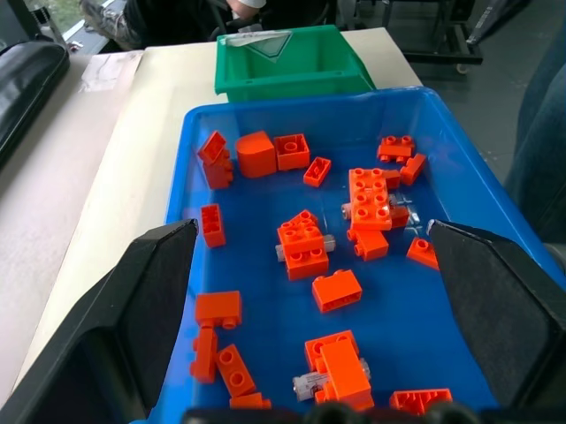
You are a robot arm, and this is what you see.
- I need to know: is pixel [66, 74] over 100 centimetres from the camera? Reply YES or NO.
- NO.
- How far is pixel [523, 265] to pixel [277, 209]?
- 24 centimetres.
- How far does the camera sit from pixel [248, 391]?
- 20 centimetres.
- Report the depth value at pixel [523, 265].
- 7 centimetres.
